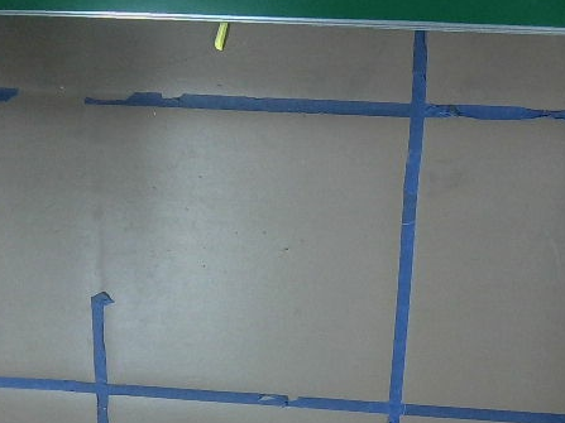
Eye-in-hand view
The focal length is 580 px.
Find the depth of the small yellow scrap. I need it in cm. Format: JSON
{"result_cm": 43.5}
